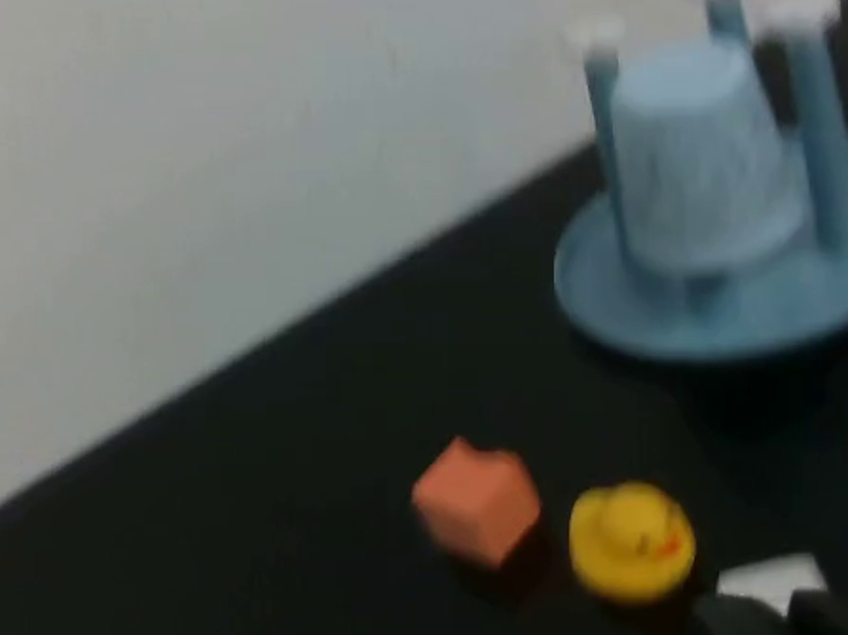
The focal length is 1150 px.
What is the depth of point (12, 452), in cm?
71.4
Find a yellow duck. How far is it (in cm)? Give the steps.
Pixel: (630, 537)
Edge pixels: (570, 544), (695, 544)
Apparent size = 695 - 570 = 125 px
Physical size ≈ 5.2 cm
Distance from the camera = focal length * physical size / apparent size = 1150 * 5.2 / 125 = 47.8 cm
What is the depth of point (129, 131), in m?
0.65
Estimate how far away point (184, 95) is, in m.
0.65
